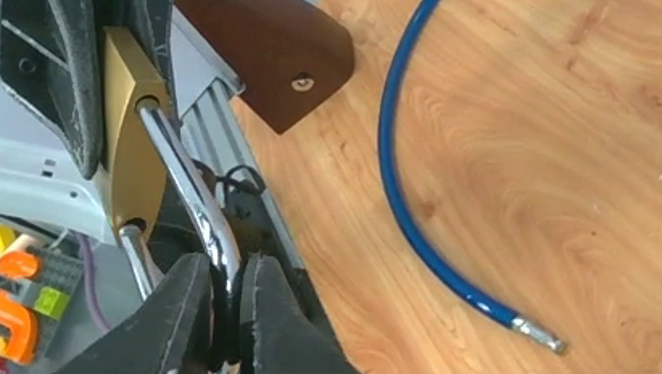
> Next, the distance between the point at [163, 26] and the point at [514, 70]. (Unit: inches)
14.7 in
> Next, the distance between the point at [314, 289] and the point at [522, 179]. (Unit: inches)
7.5 in
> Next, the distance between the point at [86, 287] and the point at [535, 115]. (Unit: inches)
23.2 in
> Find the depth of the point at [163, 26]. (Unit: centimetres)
21.8 cm
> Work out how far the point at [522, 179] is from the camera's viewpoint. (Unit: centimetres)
48.9 cm
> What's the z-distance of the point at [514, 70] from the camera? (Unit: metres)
0.538 m
